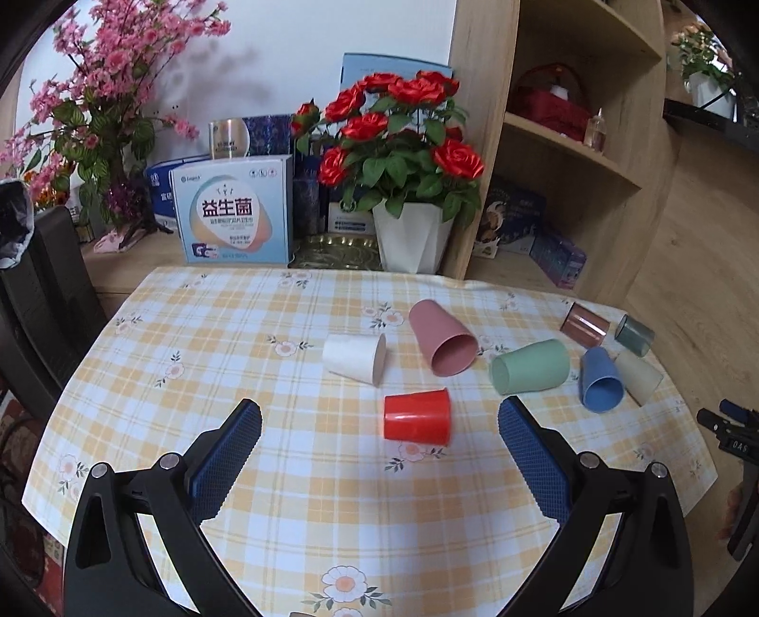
Suppose a robot must pull the green cup seen at <536, 367>, not push it, so it ends up further off-centre in the image. Which side of the green cup seen at <536, 367> should the gripper hold, left or right? Answer: right
From the camera's view, to catch the blue cup seen at <602, 390> before it topples sideways into the red cup seen at <420, 418>, put the support on its left or right side? Answer: left
If this photo were mirrored left-to-right, would the green cup seen at <536, 367> then appear to the left of the white cup seen at <354, 356>? Answer: yes
Would tapping the blue cup seen at <602, 390> from the right move it closer to the middle of the image? Answer: yes
